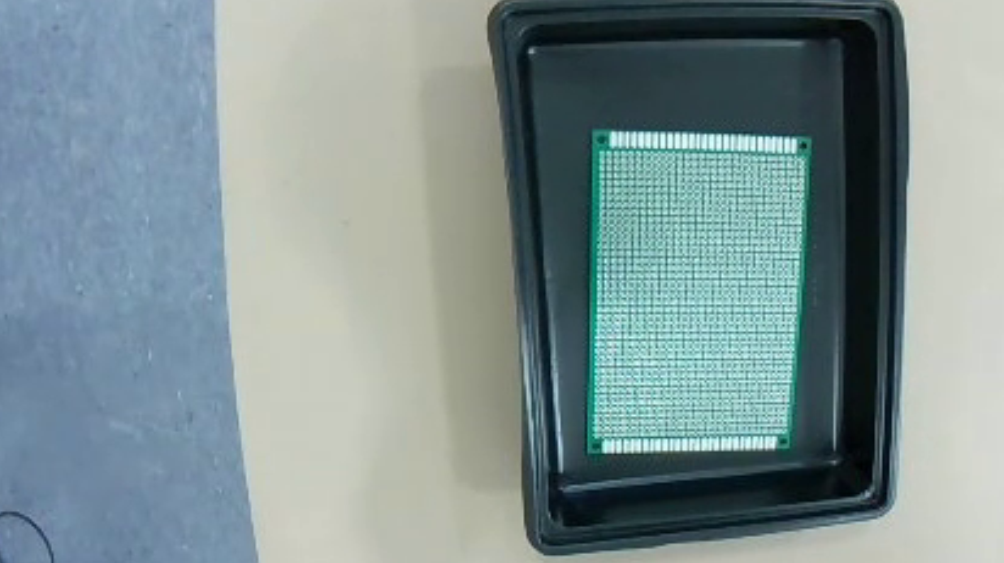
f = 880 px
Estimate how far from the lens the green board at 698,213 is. It's 306 millimeters away.
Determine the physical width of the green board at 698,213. About 80 millimeters.
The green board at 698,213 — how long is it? I'd say 118 millimeters.
